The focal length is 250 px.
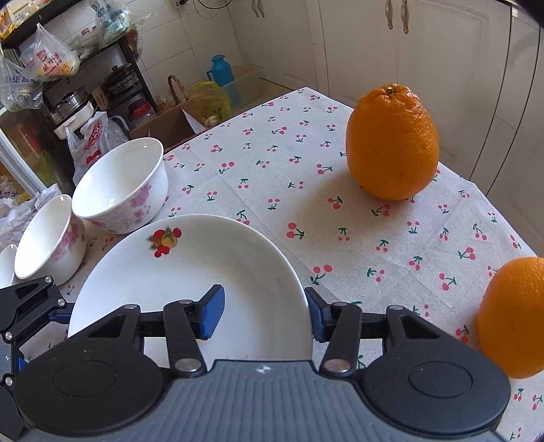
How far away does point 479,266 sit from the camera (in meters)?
0.147

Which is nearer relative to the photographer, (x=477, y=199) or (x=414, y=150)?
(x=414, y=150)

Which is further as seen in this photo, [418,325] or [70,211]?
[70,211]

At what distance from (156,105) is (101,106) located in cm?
32.1

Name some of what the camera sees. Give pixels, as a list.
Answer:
- white spoon-like dish (7,262)

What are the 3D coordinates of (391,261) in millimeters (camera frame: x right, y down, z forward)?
(95, 21, 170)

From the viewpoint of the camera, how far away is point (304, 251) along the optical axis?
0.191 metres

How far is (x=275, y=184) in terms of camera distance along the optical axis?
0.235 metres

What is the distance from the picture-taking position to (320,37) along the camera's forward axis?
84.0 cm

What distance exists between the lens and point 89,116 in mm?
961

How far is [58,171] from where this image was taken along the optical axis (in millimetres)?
1008

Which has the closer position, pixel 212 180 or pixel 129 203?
pixel 129 203

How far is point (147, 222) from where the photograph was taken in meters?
0.238

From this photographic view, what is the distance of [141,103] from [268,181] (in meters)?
1.414

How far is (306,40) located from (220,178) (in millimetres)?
1102

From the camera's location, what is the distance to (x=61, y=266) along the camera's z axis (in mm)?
194

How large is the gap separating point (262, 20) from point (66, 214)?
1432mm

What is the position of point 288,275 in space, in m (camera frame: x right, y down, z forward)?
(0.014, 0.023, 0.135)
